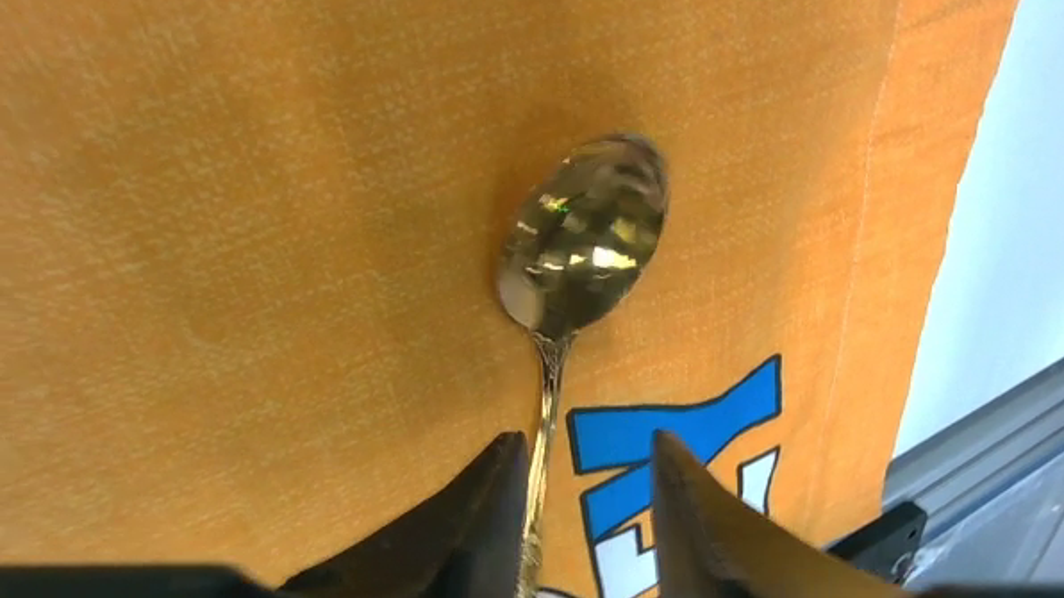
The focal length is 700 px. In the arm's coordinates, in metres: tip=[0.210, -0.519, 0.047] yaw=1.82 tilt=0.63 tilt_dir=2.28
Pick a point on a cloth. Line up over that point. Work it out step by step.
Cloth: at (268, 193)
Spot straight below the gripper: (528, 387)
Error right in the picture ≈ -0.045 m
Error up in the picture ≈ 0.059 m
Picture right, in the arm's axes = (cos(yaw), sin(yaw)) = (cos(1.82), sin(1.82)) = (-0.247, 0.969)
Picture up, in the arm's axes = (-sin(yaw), cos(yaw)) = (-0.969, -0.247)
Move = error right × picture right + error up × picture up = -0.045 × (-0.247, 0.969) + 0.059 × (-0.969, -0.247) = (-0.046, -0.058) m
Goal = tip + move = (0.210, -0.519) + (-0.046, -0.058) = (0.164, -0.577) m
Length of the move = √((-0.046)² + (-0.058)²) = 0.074 m
Lined up to begin with (within 0.02 m)? 0.074 ≥ 0.02, so no
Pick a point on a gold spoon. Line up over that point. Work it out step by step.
Gold spoon: at (581, 257)
Spot straight below the gripper: (528, 387)
Error right in the picture ≈ 0.006 m
Error up in the picture ≈ 0.038 m
Picture right, in the arm's axes = (cos(yaw), sin(yaw)) = (cos(1.82), sin(1.82)) = (-0.247, 0.969)
Picture up, in the arm's axes = (-sin(yaw), cos(yaw)) = (-0.969, -0.247)
Move = error right × picture right + error up × picture up = 0.006 × (-0.247, 0.969) + 0.038 × (-0.969, -0.247) = (-0.038, -0.004) m
Goal = tip + move = (0.210, -0.519) + (-0.038, -0.004) = (0.172, -0.523) m
Length of the move = √((-0.038)² + (-0.004)²) = 0.038 m
Lined up to begin with (within 0.02 m)? 0.038 ≥ 0.02, so no
